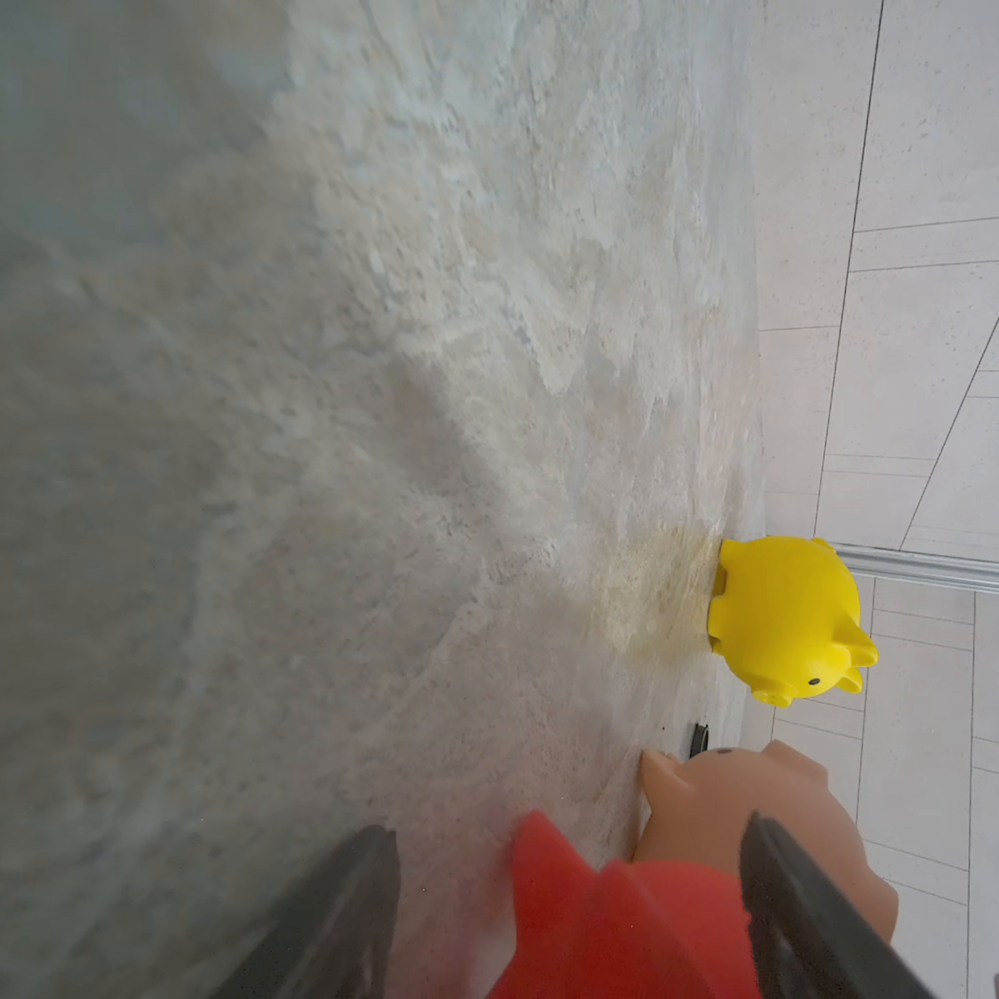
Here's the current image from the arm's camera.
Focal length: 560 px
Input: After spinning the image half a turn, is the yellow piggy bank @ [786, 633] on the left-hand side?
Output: yes
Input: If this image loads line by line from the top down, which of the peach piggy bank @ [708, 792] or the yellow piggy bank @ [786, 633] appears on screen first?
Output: the yellow piggy bank
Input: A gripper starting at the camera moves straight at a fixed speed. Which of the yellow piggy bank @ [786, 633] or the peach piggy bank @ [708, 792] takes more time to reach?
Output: the yellow piggy bank
